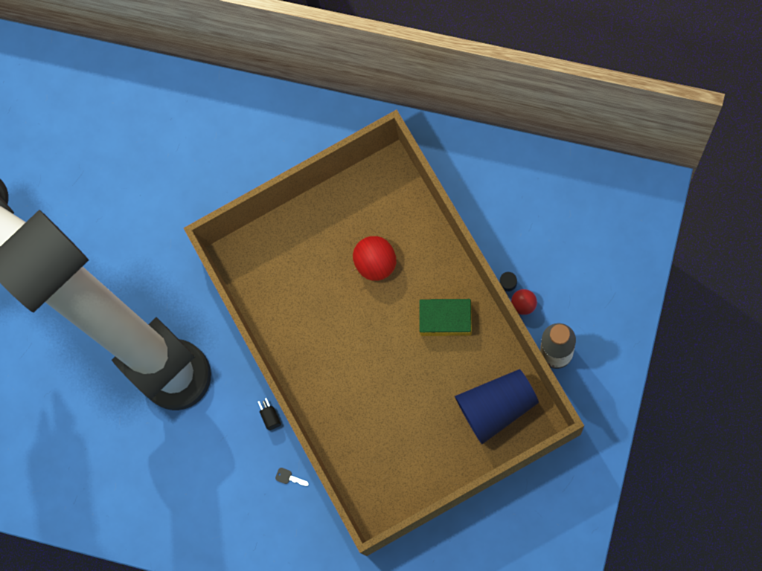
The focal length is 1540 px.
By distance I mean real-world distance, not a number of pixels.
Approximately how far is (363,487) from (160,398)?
36.6 centimetres

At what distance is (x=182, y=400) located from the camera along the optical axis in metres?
2.540

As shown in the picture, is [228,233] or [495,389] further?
[228,233]

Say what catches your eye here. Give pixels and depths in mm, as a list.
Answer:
- cup (496, 404): 2446 mm
- sponge (445, 317): 2529 mm

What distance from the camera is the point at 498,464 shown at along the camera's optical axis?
2.508 metres

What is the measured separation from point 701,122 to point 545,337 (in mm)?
427

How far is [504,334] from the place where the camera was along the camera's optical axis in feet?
8.378

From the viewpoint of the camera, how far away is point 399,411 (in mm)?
2540

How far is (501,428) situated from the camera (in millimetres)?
2468

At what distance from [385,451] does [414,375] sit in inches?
5.33

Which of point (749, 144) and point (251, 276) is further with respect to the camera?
point (749, 144)

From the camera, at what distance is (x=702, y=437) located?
3.296 m

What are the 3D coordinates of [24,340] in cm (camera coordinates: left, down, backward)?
(60.5, 9.4, -262.0)

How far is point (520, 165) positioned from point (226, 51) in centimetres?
55.7

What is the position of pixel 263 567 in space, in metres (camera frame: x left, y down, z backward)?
(0.191, 0.459, -2.506)

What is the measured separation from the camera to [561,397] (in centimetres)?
240.6

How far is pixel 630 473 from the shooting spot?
129.57 inches

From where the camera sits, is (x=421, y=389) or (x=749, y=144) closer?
(x=421, y=389)
